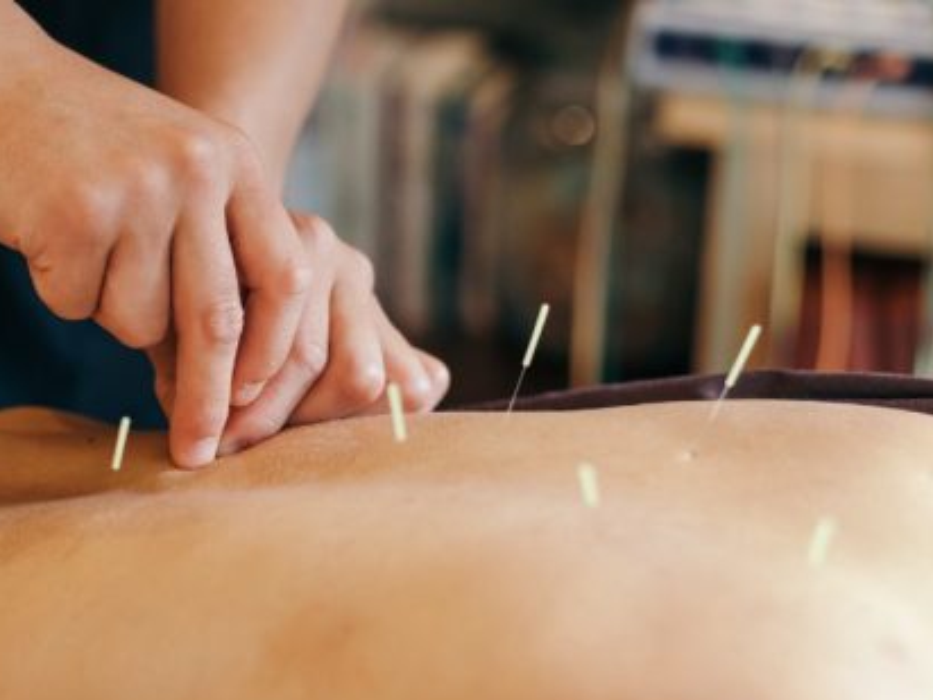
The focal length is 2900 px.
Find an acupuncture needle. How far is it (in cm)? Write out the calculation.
Location: (728, 388)
Edges: (689, 458), (759, 325)
Size in the image = sqrt((759 - 689)**2 + (458 - 325)**2) = 150 px
Actual size ~ 4.6 cm
Distance from the camera = focal length * actual size / size in the image = 2900 * 4.6 / 150 = 88.9 cm
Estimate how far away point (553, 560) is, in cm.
77.4
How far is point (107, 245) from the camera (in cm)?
87.1
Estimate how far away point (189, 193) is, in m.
0.86
